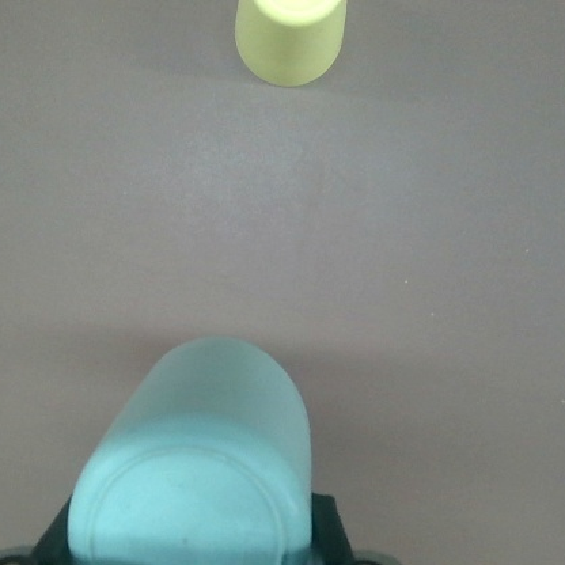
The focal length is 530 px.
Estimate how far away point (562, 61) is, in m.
0.364
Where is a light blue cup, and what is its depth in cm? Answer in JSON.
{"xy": [190, 508], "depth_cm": 11.3}
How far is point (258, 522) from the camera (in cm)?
11.3
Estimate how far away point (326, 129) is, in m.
0.374
